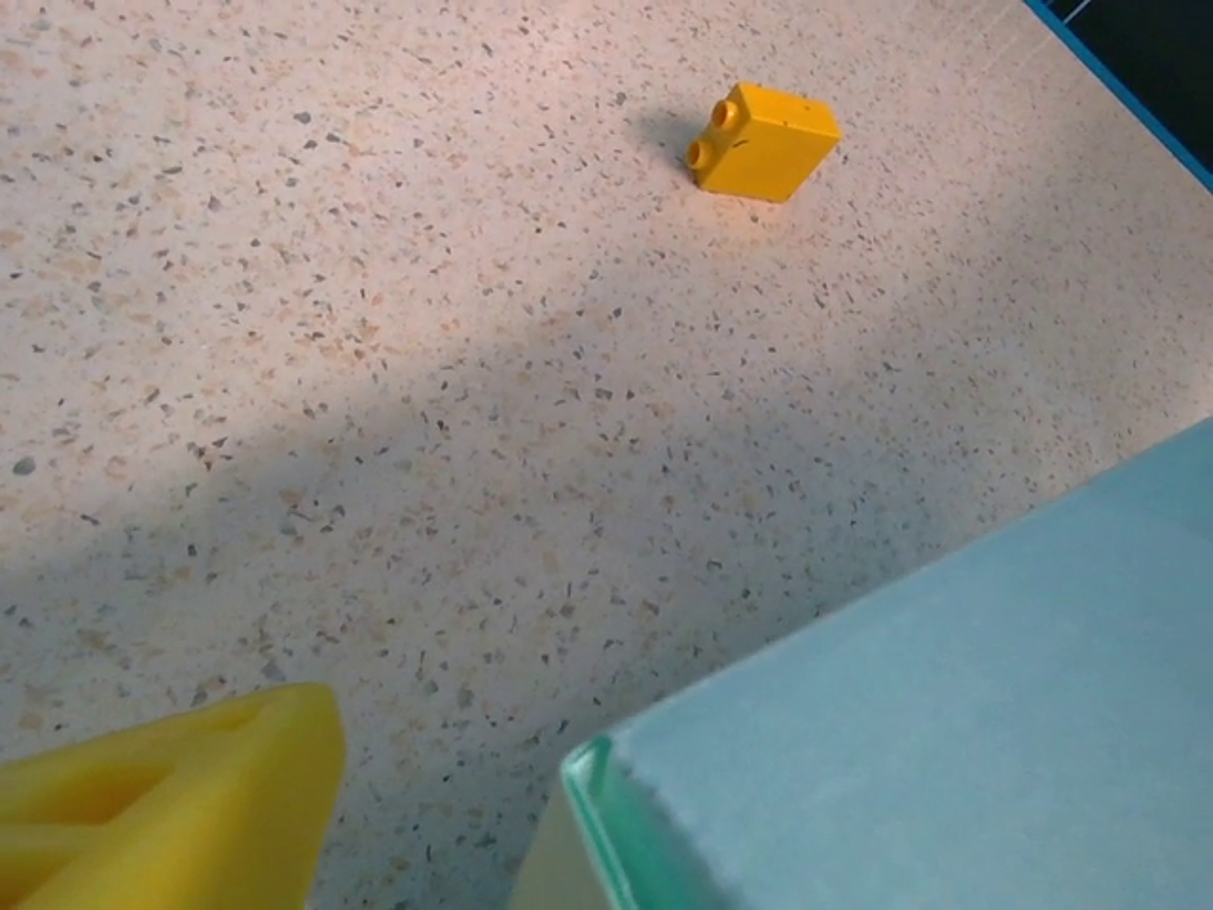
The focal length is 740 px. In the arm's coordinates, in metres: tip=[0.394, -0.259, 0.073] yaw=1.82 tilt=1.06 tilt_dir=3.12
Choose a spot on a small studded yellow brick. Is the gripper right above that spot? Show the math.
Small studded yellow brick: pixel (762, 143)
Spot straight below the gripper: (616, 725)
Gap right in the image ~ 0.065 m
Gap up in the image ~ 0.186 m
Image right, in the arm's axes = (cos(yaw), sin(yaw)) = (cos(1.82), sin(1.82)) = (-0.247, 0.969)
Image up, in the arm's axes = (-sin(yaw), cos(yaw)) = (-0.969, -0.247)
Move = gap right * image right + gap up * image up = 0.065 * (-0.247, 0.969) + 0.186 * (-0.969, -0.247) = (-0.196, 0.017) m
Goal = tip + move = (0.394, -0.259) + (-0.196, 0.017) = (0.198, -0.242) m
Length of the move = sqrt((-0.196)**2 + 0.017**2) = 0.197 m
Lined up (within 0.02 m)? 0.197 >= 0.02, so no
